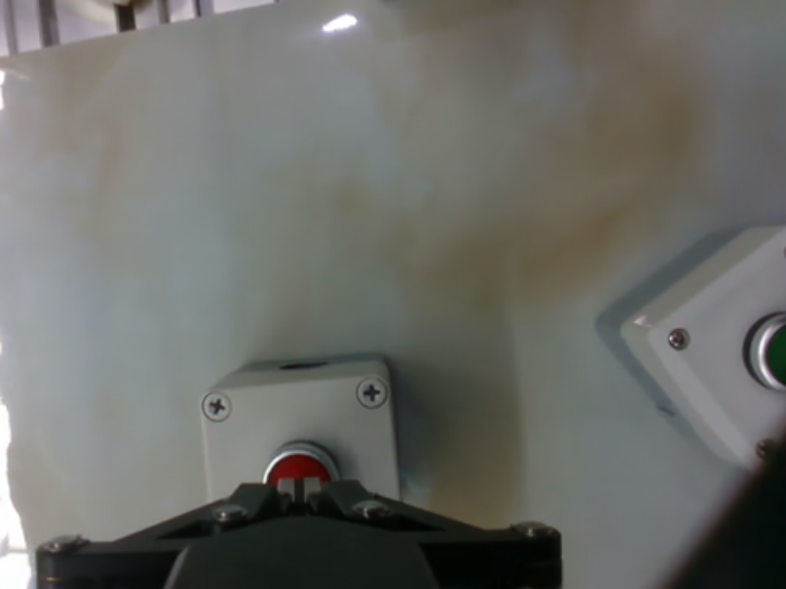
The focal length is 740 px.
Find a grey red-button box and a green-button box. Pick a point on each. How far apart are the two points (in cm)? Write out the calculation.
Grey red-button box: pixel (298, 429), depth ≈ 27.6 cm
Green-button box: pixel (750, 360), depth ≈ 26.8 cm
Offset across the image ≈ 16.5 cm
Depth offset = 27.6 − 26.8 = 0.8 cm
Total distance = √(offset across the image² + depth offset²) = √(16.5² + 0.8²) = 16.5 cm
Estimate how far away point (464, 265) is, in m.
0.352
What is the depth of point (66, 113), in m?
0.370
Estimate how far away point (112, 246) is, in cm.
36.9
